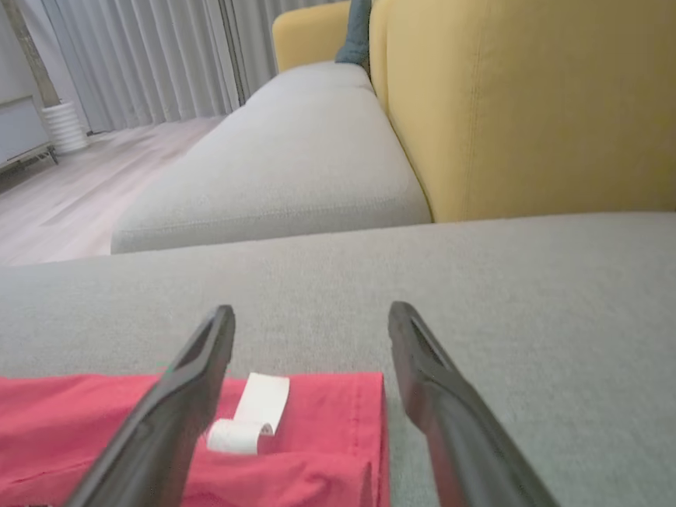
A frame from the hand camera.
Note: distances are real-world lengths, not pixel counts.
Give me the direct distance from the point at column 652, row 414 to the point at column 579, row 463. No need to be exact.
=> approx. 56 mm
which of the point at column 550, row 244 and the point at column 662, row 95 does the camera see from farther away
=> the point at column 662, row 95
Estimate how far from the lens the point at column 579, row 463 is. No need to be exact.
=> approx. 186 mm
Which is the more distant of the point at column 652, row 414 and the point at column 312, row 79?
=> the point at column 312, row 79
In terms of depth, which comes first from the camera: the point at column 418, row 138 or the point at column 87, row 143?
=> the point at column 418, row 138
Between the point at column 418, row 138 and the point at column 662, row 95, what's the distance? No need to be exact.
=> approx. 353 mm
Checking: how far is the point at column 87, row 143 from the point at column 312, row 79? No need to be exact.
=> approx. 2458 mm
